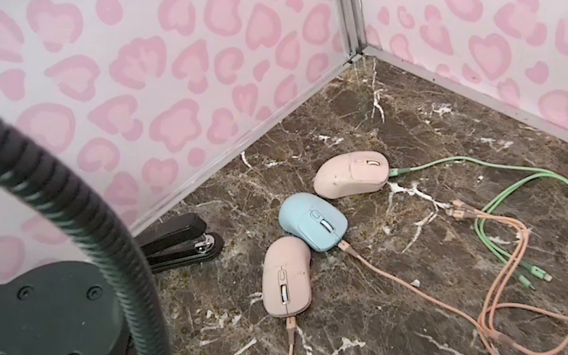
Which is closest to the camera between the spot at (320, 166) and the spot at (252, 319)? The spot at (252, 319)
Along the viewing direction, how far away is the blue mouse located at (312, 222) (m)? About 0.587 m
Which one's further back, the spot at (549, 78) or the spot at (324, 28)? The spot at (324, 28)
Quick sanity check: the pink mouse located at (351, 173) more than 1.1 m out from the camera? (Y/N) N
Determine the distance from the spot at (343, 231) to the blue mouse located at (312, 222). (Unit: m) About 0.042 m
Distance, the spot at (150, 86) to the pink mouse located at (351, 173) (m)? About 0.333 m
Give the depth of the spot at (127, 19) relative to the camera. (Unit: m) About 0.653 m
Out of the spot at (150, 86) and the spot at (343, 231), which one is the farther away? The spot at (150, 86)
